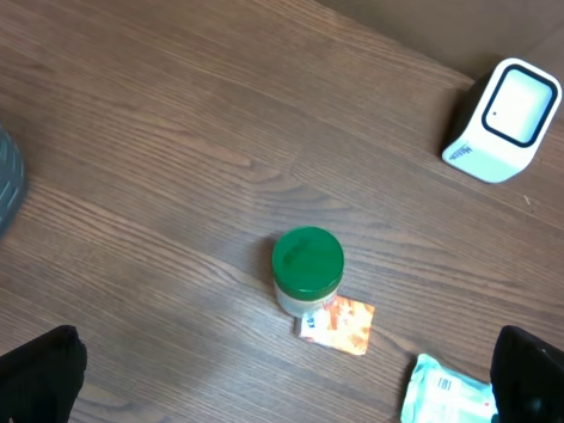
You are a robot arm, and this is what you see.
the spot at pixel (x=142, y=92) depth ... 0.452 m
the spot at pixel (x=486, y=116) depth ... 0.457 m
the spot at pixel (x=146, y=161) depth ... 0.434 m
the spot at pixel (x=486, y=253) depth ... 0.493 m
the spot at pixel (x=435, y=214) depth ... 0.491 m
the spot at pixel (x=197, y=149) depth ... 0.449 m
